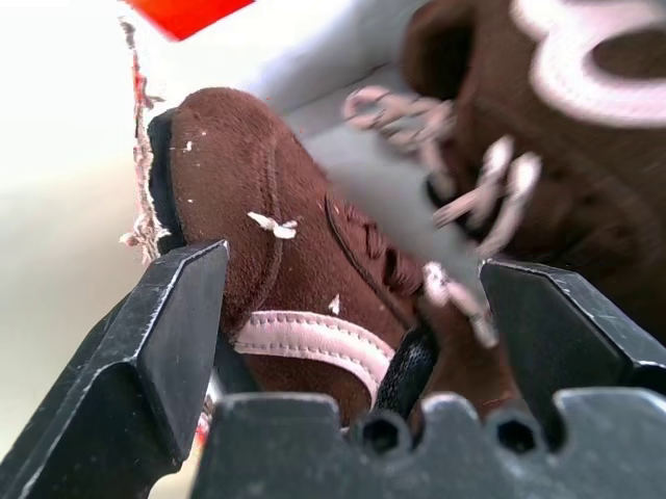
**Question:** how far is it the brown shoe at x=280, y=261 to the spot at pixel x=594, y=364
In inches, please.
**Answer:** 2.8 inches.

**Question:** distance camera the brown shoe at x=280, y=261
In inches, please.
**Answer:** 4.2 inches.

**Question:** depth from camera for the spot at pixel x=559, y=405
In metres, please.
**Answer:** 0.054 metres.

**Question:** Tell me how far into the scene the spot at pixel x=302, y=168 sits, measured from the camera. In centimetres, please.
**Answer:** 11.6 centimetres.

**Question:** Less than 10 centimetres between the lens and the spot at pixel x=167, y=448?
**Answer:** Yes.

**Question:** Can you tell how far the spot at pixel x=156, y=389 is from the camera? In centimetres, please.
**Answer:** 6.1 centimetres.

